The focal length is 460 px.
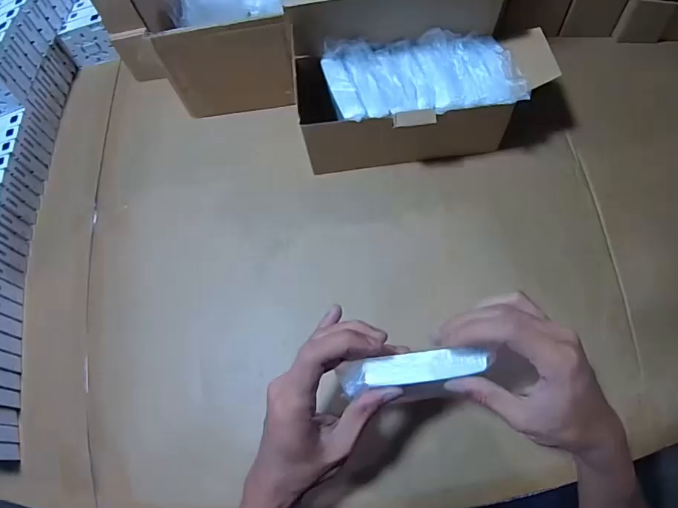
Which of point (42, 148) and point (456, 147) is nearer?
point (456, 147)

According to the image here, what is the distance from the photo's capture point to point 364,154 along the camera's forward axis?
1.581ft

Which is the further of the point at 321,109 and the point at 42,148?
the point at 42,148

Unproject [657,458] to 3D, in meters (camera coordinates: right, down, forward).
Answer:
(0.880, 0.590, 0.964)

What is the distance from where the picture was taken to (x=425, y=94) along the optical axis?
417 mm

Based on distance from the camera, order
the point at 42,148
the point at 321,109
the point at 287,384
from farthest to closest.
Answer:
the point at 42,148 → the point at 321,109 → the point at 287,384

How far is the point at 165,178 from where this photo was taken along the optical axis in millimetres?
529

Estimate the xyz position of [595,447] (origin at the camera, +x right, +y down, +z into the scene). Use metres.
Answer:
(0.179, 0.140, 0.267)

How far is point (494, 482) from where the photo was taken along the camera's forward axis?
38.6cm

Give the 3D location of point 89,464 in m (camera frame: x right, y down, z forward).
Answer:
(-0.280, 0.237, 0.418)

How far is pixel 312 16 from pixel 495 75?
0.194 metres

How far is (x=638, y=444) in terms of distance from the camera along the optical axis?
14.60 inches

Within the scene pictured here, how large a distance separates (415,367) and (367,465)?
0.153 m

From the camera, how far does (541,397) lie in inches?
10.70

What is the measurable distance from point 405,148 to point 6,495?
63.3 centimetres

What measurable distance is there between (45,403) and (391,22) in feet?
1.889

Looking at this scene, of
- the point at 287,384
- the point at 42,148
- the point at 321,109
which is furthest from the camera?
the point at 42,148

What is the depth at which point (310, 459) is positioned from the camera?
11.84 inches

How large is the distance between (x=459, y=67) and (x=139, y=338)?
440 mm

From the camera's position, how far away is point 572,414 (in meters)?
0.261

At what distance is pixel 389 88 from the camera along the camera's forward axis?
0.421 meters

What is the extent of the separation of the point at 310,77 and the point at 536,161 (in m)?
0.276
